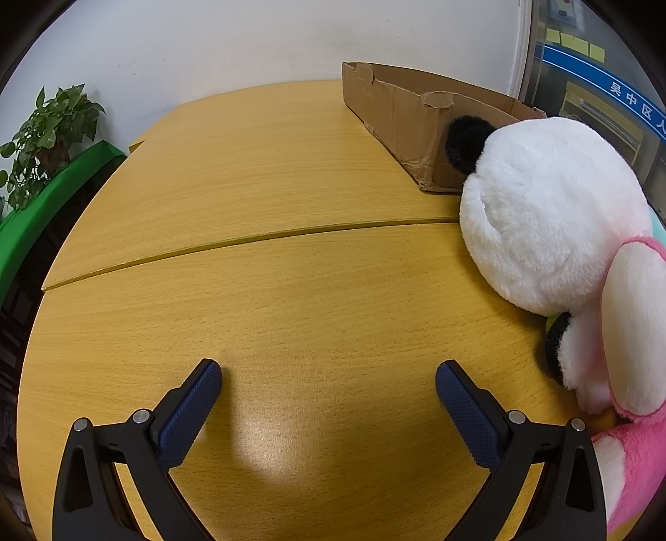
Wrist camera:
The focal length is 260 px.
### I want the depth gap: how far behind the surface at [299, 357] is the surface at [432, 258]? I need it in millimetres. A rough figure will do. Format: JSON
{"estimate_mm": 38}

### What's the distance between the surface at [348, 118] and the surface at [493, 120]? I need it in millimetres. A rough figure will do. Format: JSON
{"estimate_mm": 253}

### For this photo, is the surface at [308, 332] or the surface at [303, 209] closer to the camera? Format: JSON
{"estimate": "surface at [308, 332]"}

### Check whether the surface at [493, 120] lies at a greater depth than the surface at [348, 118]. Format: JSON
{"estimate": false}

